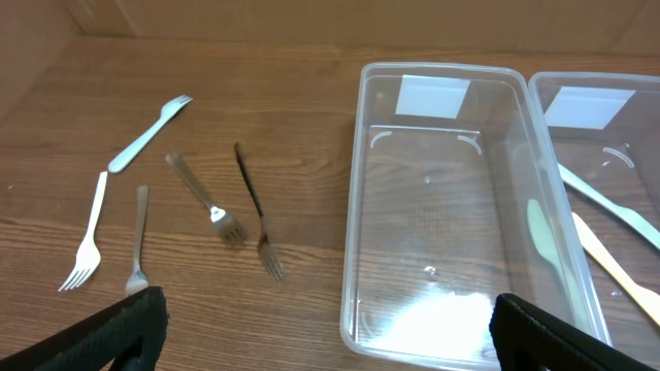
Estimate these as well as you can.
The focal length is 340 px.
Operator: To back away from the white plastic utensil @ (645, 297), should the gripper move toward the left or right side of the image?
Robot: left
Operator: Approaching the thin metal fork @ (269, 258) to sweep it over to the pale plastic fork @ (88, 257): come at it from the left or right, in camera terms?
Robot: right
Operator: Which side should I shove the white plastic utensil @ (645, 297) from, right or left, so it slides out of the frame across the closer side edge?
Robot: left
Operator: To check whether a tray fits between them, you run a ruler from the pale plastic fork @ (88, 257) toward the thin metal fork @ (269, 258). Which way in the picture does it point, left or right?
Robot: right
